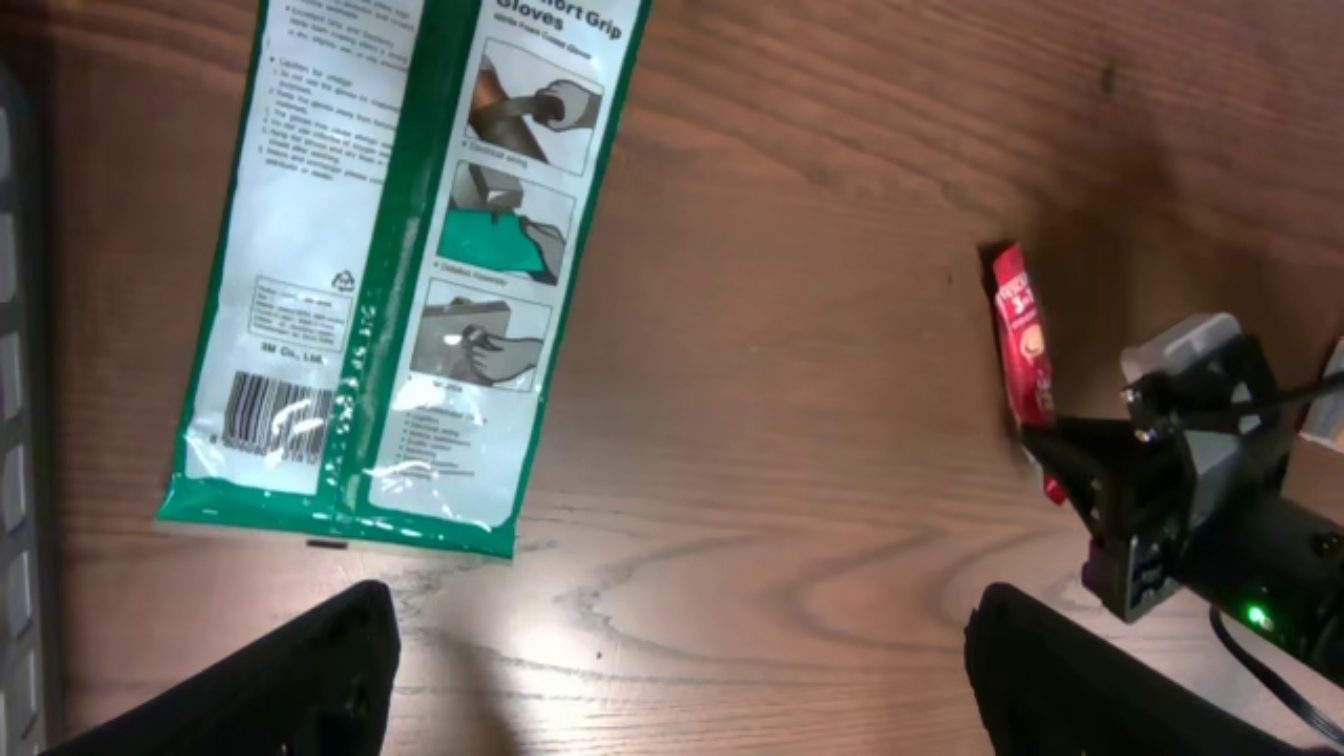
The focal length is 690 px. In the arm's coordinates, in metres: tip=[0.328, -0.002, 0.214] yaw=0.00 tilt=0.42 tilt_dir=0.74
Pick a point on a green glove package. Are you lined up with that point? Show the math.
Green glove package: pixel (410, 253)
Going straight down, the gripper lands at: (520, 373)
Gap right in the image ≈ -0.042 m
Gap up in the image ≈ 0.050 m
Image right, in the arm's axes = (cos(yaw), sin(yaw)) = (cos(0.00), sin(0.00)) = (1.000, 0.000)
Image up, in the arm's axes = (-sin(yaw), cos(yaw)) = (0.000, 1.000)
Move = gap right · image right + gap up · image up = -0.042 · (1.000, 0.000) + 0.050 · (0.000, 1.000) = (-0.042, 0.050) m
New position = tip + move = (0.328, -0.002) + (-0.042, 0.050) = (0.286, 0.048) m
Length of the move = √((-0.042)² + 0.050²) = 0.065 m
Lined up (within 0.02 m)? 0.065 ≥ 0.02, so no
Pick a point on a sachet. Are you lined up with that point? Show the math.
Sachet: pixel (1025, 358)
Going straight down, the gripper lands at: (520, 373)
Gap right in the image ≈ 0.267 m
Gap up in the image ≈ -0.003 m
Image right, in the arm's axes = (cos(yaw), sin(yaw)) = (cos(0.00), sin(0.00)) = (1.000, 0.000)
Image up, in the arm's axes = (-sin(yaw), cos(yaw)) = (0.000, 1.000)
Move = gap right · image right + gap up · image up = 0.267 · (1.000, 0.000) + (-0.003) · (0.000, 1.000) = (0.267, -0.003) m
New position = tip + move = (0.328, -0.002) + (0.267, -0.003) = (0.595, -0.005) m
Length of the move = √(0.267² + (-0.003)²) = 0.267 m
Lined up (within 0.02 m)? 0.267 ≥ 0.02, so no
